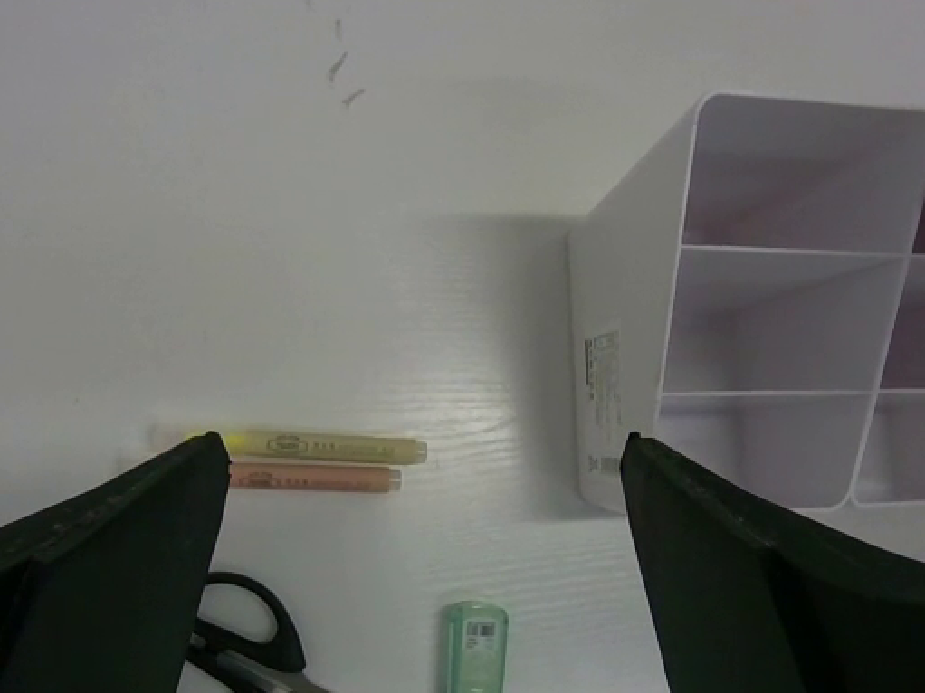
> With y measured upward from the image's bottom edge, is the y of the yellow highlighter near <243, 444> less than the y of the black-handled scissors near <263, 672>?
no
> Camera's-eye view: which sideways move, left or right, would risk hitting the yellow highlighter near <243, 444>?
left
> Reading the image line by line, starting at the top like a page of text, which of the yellow highlighter near <243, 444> or the black-handled scissors near <263, 672> comes earlier?
the yellow highlighter
> Is the black-handled scissors near <263, 672> farther from the left or right edge of the photo?
right
